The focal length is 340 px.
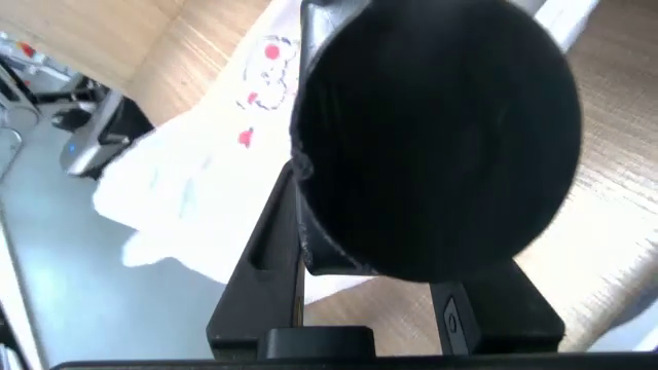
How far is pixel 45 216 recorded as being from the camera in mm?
1690

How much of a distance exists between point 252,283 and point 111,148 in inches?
65.25

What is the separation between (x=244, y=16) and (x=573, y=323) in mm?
440

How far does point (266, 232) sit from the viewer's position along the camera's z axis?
0.091 meters

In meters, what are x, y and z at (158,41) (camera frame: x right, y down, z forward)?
(-0.250, -0.209, 0.490)

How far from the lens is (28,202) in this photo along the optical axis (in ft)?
5.903

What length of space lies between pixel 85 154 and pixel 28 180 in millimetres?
842

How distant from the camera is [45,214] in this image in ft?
5.568

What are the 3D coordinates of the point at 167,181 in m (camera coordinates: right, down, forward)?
(-0.116, -0.002, 0.241)

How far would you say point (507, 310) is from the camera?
0.241ft

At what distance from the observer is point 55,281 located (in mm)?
1482

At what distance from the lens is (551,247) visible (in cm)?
20.8

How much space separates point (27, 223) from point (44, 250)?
27.9cm

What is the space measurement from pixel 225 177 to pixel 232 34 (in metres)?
0.238

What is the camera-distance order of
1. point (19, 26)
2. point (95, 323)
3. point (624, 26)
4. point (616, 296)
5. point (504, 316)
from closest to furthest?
1. point (504, 316)
2. point (616, 296)
3. point (624, 26)
4. point (19, 26)
5. point (95, 323)

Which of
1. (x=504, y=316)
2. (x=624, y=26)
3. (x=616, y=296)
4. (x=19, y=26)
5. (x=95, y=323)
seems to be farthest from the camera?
(x=95, y=323)

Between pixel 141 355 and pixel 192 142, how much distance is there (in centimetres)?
124.6

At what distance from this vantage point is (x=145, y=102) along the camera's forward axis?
45.6cm

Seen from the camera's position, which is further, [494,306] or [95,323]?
[95,323]

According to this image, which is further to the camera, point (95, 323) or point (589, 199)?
point (95, 323)

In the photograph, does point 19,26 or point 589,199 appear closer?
point 589,199

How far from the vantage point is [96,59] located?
1.497ft

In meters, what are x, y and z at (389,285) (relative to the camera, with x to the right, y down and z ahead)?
(0.043, 0.073, 0.242)
